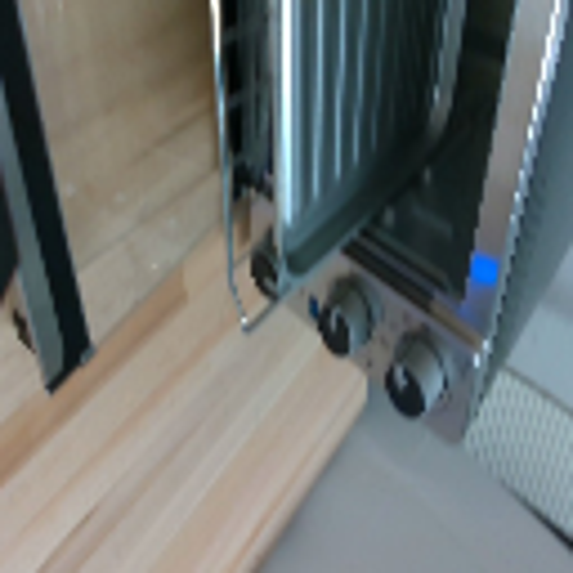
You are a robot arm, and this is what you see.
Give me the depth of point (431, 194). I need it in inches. About 15.9 in.
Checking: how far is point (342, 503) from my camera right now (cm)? About 73.1 cm.
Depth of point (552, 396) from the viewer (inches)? About 28.0 in.
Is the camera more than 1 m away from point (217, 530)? No.
